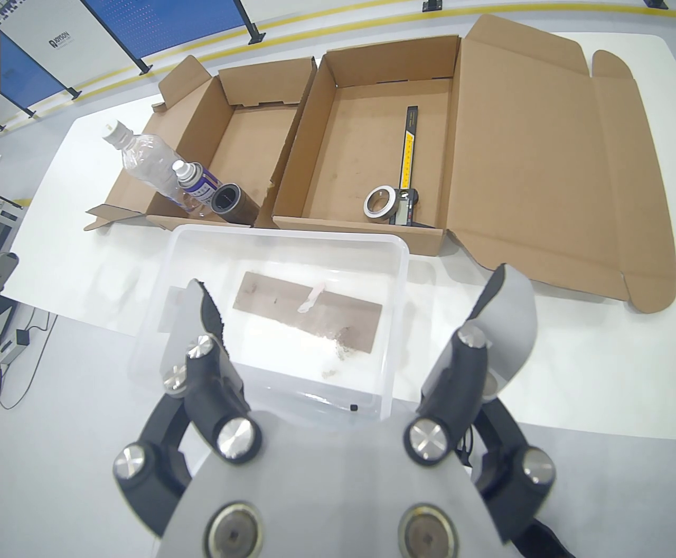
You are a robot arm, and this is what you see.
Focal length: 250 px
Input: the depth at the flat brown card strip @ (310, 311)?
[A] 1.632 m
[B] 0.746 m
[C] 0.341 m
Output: C
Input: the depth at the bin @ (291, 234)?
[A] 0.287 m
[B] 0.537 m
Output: A
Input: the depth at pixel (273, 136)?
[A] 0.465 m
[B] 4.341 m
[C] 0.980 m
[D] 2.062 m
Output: A
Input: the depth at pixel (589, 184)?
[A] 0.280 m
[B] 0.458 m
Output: A
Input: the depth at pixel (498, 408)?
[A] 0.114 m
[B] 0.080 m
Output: B
